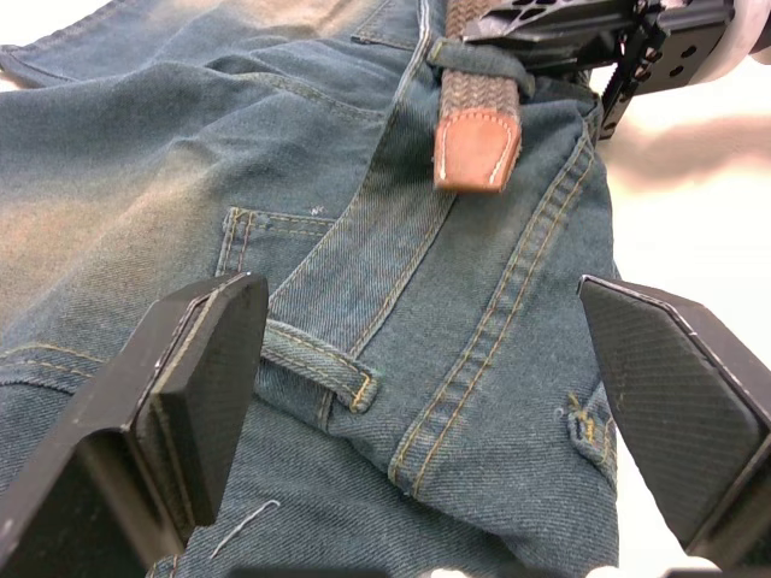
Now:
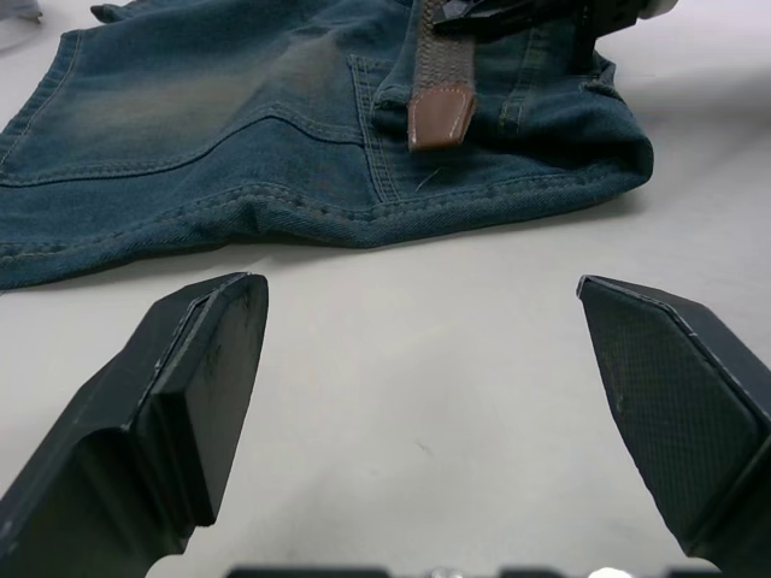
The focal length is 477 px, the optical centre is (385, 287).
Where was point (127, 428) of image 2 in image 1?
on the gripper
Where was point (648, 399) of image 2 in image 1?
on the gripper
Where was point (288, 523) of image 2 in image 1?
out of view
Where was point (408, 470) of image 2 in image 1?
out of view
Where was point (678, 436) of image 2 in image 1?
on the gripper
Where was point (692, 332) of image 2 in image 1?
on the gripper
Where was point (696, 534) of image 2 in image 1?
on the gripper
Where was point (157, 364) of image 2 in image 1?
on the gripper
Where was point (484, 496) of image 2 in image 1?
out of view
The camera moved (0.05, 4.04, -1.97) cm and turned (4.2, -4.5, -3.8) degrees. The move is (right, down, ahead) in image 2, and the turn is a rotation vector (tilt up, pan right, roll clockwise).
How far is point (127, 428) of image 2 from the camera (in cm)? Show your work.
In image 1: it moves with the camera, so can't triangulate
Depth ≈ 5.4 cm
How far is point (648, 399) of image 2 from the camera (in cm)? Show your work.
In image 1: it moves with the camera, so can't triangulate
Depth ≈ 7.6 cm
